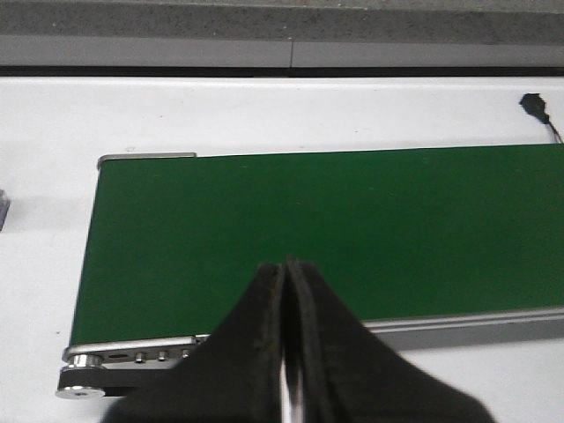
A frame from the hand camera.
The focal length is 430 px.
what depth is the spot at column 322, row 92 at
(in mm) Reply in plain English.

Measured from the camera, the spot at column 322, row 92 is 522 mm away.

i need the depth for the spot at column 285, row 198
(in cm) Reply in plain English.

Relative to the camera, the spot at column 285, row 198 sits at a depth of 34.5 cm.

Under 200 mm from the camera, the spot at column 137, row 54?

no

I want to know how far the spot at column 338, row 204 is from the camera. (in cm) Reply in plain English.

In this image, the depth of the spot at column 338, row 204 is roughly 34.5 cm.

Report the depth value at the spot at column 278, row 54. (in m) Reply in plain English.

The distance between the lens and the spot at column 278, row 54 is 0.514 m.

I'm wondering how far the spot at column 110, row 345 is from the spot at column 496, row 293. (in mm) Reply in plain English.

The spot at column 496, row 293 and the spot at column 110, row 345 sit about 260 mm from each other.

